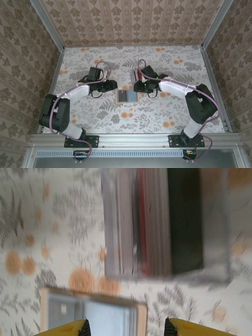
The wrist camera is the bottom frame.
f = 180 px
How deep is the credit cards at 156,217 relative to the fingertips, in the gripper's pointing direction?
About 4.9 cm, forward only.
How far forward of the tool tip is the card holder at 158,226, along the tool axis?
Something like 4.6 cm.
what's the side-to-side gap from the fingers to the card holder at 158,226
About 2.0 cm to the right, I think.
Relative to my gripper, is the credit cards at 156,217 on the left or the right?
My answer: right.
